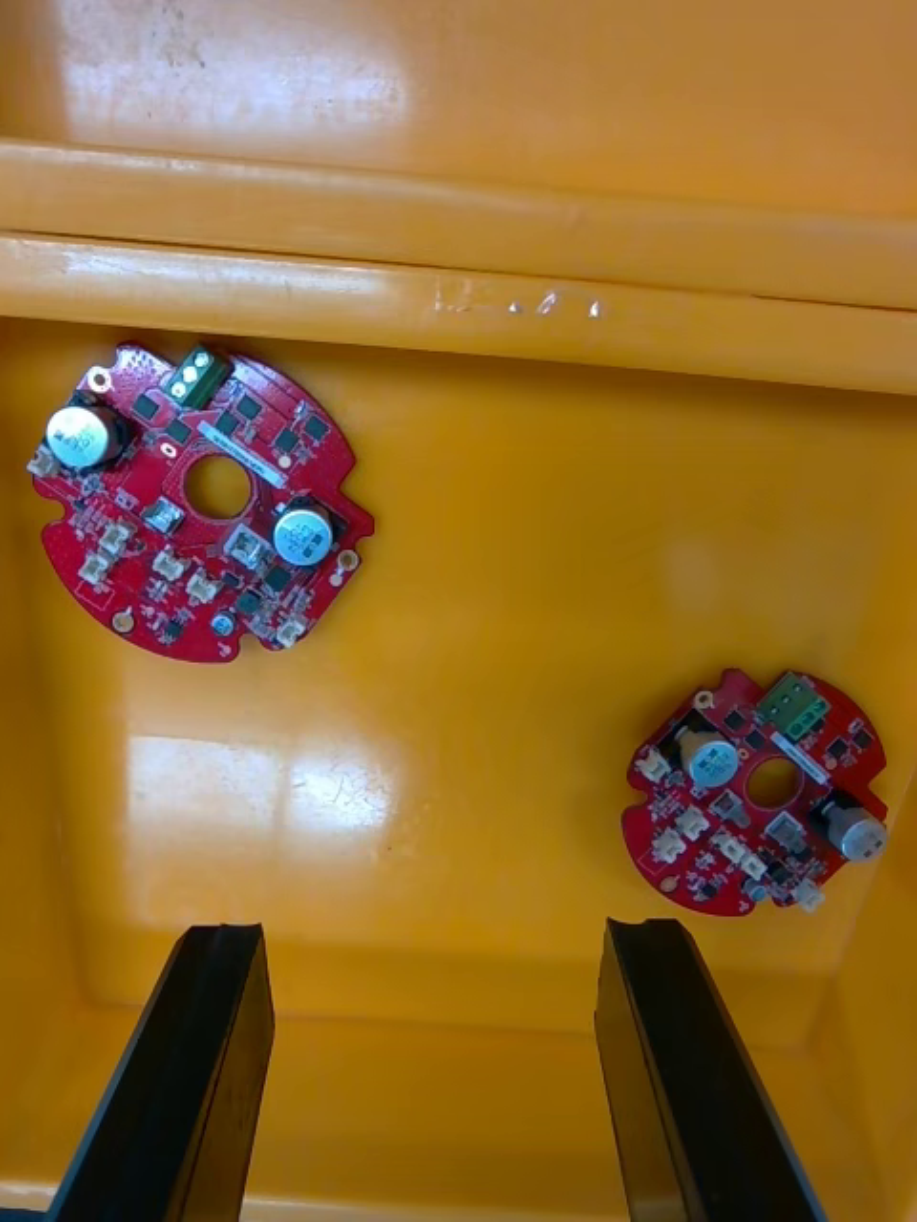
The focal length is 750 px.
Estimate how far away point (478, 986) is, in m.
0.298
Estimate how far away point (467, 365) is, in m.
0.207
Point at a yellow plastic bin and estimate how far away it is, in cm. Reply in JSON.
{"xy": [749, 270], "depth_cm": 13.9}
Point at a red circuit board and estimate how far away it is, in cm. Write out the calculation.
Position in the image: (841, 745)
Edges: (663, 892), (847, 699)
Apparent size = sqrt((847 - 663)**2 + (892 - 699)**2) = 267 px
Physical size ~ 9.0 cm
Depth = focal length * physical size / apparent size = 750 * 9.0 / 267 = 25.3 cm
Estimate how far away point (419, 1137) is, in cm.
27.1
